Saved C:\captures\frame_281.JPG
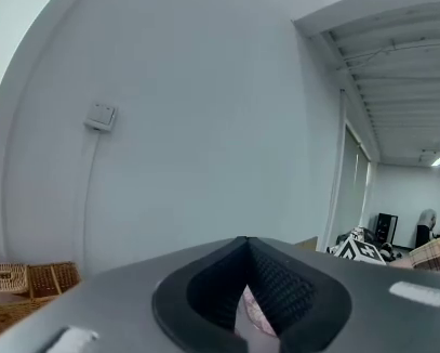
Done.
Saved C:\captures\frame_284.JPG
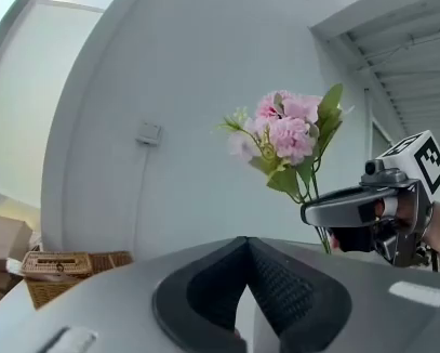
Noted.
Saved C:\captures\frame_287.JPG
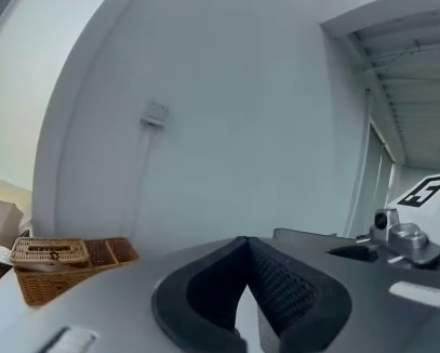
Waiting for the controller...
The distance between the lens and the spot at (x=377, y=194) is two hundred thirty-five centimetres.
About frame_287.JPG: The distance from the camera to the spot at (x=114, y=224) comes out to fifty-six centimetres.
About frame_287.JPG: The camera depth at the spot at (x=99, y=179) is fifty-one centimetres.
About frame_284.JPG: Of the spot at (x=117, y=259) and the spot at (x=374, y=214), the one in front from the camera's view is the spot at (x=374, y=214).
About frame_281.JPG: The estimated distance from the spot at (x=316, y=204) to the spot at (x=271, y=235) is sixty centimetres.
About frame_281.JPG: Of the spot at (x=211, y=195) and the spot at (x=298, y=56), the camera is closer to the spot at (x=211, y=195).
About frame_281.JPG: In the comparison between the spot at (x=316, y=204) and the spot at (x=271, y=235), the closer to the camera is the spot at (x=271, y=235).
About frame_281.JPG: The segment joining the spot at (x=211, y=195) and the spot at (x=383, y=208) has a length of five hundred thirty-five centimetres.
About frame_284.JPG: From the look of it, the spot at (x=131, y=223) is sixty centimetres from the camera.
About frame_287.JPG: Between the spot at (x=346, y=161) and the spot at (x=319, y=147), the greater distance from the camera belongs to the spot at (x=346, y=161).
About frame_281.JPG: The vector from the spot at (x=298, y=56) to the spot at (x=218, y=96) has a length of eighty-two centimetres.
